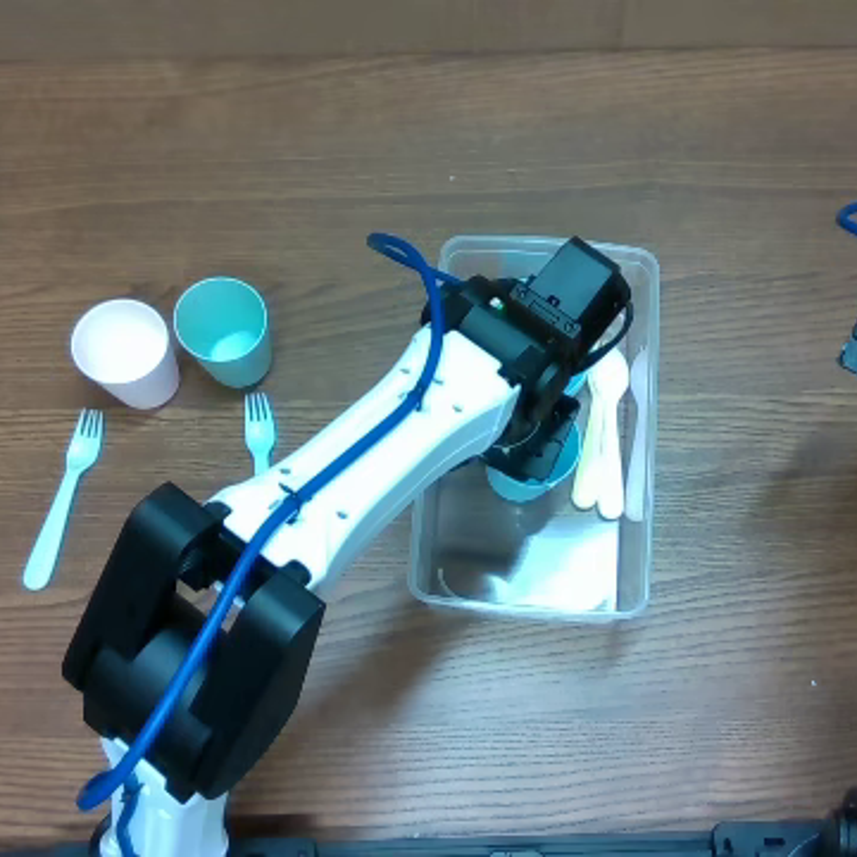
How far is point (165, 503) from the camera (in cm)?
46.3
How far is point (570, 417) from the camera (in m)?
0.770
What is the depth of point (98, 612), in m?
0.477
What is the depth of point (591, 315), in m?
0.678
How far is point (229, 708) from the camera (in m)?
0.458
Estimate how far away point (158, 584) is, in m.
0.460
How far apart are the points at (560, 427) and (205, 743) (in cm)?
37.3
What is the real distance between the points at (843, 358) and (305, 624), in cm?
45.5
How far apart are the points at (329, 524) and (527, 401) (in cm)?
16.5
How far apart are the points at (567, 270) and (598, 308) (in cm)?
3.4
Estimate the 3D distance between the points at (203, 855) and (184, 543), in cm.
29.3
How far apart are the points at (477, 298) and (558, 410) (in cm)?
19.3
